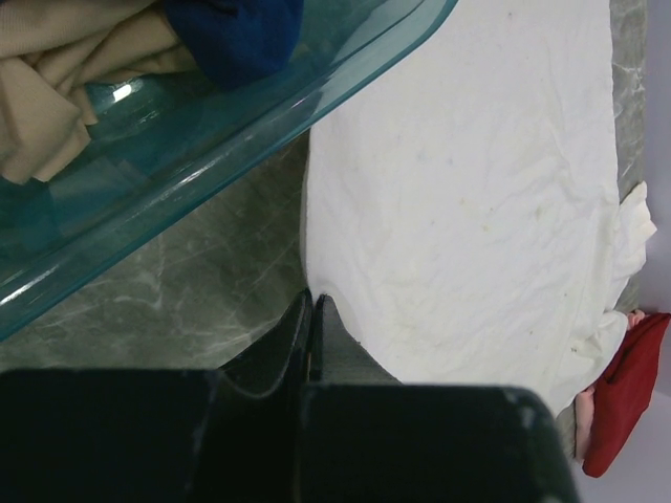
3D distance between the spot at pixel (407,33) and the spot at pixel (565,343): 0.550 m
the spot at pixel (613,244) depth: 0.570 m
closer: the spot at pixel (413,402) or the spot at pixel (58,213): the spot at pixel (413,402)
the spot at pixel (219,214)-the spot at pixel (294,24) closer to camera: the spot at pixel (294,24)
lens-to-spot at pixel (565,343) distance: 0.579 m
